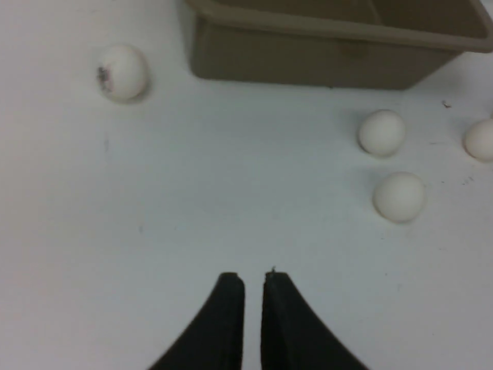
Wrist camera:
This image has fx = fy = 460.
Q: To get to the table tennis ball at (123, 77), what vertical direction in the photo does the plain off-white ball at (399, 194) need to move in?
A: up
Q: The table tennis ball at (123, 77) is fixed in place; which horizontal direction should the plain off-white ball at (399, 194) be shifted to reach it?
A: left
Q: Seen from the wrist camera, is moving the bin at (372, 44) toward the table tennis ball at (123, 77) a move to the right or to the left?
A: left
Q: Based on the photo, is the plain off-white ball at (399, 194) narrow enough to grip with fingers that open to 9.7 centimeters?
A: yes
